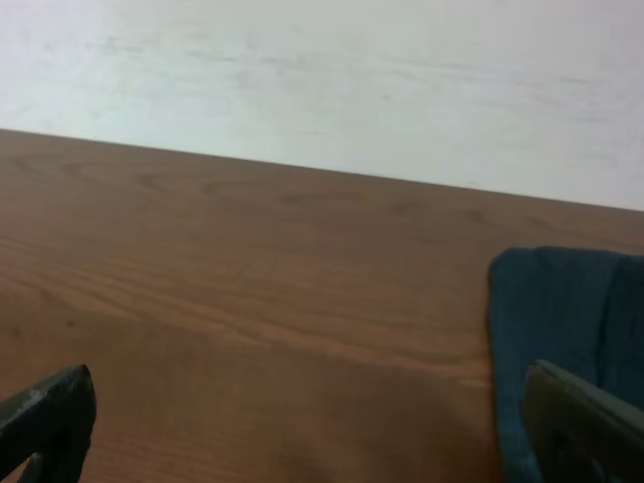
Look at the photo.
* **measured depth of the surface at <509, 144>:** 55.7 cm
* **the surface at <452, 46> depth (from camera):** 51.4 cm
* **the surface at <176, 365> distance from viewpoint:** 30.2 cm
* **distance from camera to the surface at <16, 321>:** 32.7 cm
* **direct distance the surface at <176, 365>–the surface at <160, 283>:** 9.8 cm
